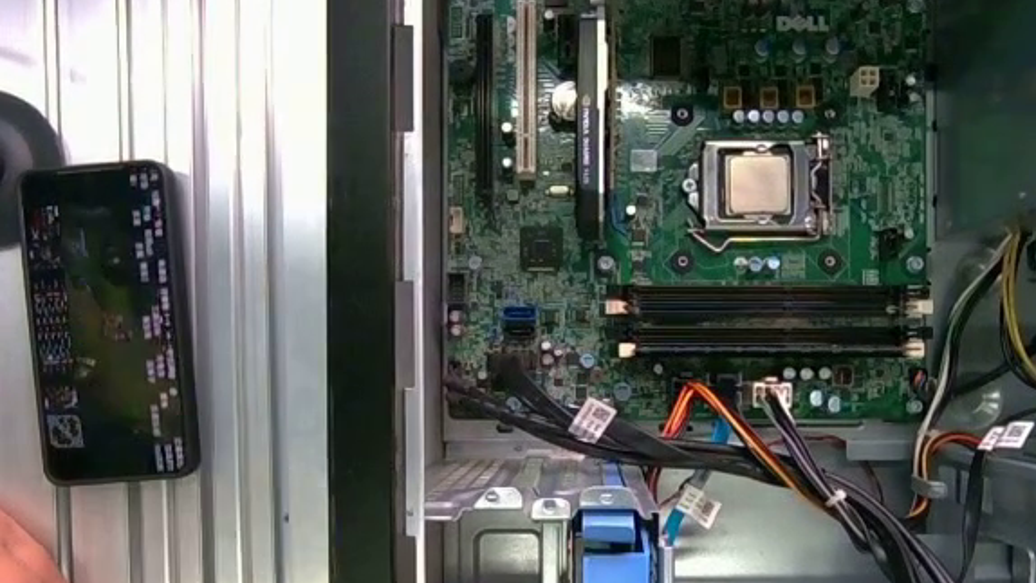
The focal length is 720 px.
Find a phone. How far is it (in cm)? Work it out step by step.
Position in the image: (109, 318)
Edges: (95, 164), (124, 480)
Apparent size = √((124 - 95)² + (480 - 164)²) = 317 px
True size ≈ 16.5 cm
Distance = focal length × true size / apparent size = 720 × 16.5 / 317 = 37.5 cm
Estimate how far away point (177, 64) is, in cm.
37.9
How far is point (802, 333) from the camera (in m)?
0.35
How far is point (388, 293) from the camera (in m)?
0.21
